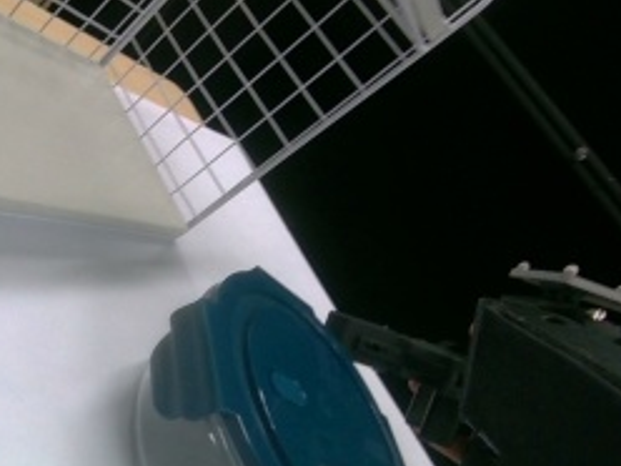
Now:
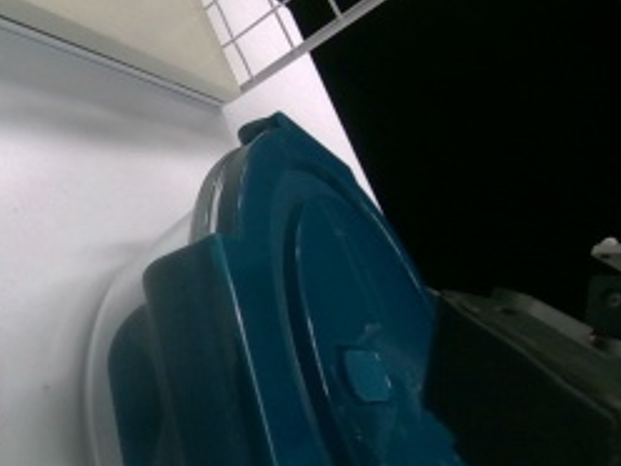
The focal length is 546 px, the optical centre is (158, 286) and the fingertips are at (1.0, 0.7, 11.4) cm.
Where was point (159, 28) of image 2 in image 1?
[111, 191]
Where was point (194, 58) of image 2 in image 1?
[144, 209]
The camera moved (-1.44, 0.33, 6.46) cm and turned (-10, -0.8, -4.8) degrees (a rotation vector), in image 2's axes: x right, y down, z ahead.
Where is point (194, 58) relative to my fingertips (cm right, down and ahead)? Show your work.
In image 1: (144, 209)
Lens distortion: small
Without the rotation = (144, 209) rotated by (10, 0.8, 4.8) degrees = (162, 108)
Parallax in y = 108 - 58 = 50 px
Pixels from centre = 108 - 286 = -178 px
Depth = (focal length * move down - pixels from centre * move ahead) / parallax = (546 * 0.33 - (-178) * 6.46) / 50 = (180.18 - (-1149.88)) / 50 = 1330.06 / 50 = 26.6 cm
Right of the camera = (x - centre x) * depth / focal length = (194 - 158) * 26.6 / 546 = 1.8 cm
Down from the camera = (y - centre y) * depth / focal length = (58 - 286) * 26.6 / 546 = -11.1 cm
From the fingertips = (right, down, depth) - fingertips = (1.8, -11.1, 26.6) - (1.0, 0.7, 11.4) = (0.8, -11.8, 15.2) cm
Would closing now pinch that exact spot? no
